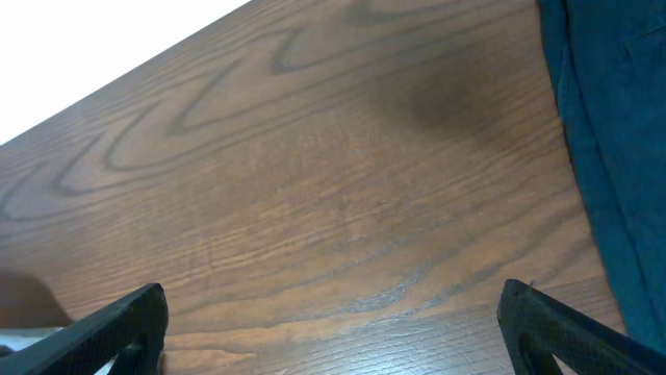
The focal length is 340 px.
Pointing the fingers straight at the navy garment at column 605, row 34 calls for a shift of nineteen centimetres to the right and seven centimetres up.
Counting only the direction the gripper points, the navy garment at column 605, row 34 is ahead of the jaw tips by nineteen centimetres.
